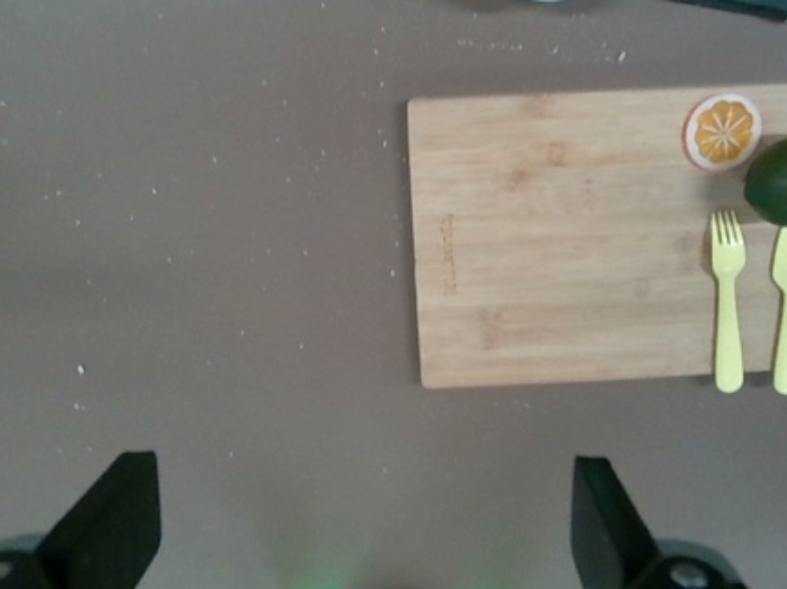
Q1. For alignment with the wooden cutting board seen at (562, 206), how should the TCP move across and up or down in its own frame? No need to be exact.
A1. right by 5 inches / up by 1 inch

Q2. What's the range from the camera to the wooden cutting board? No need to be exact.
A2. 21 inches

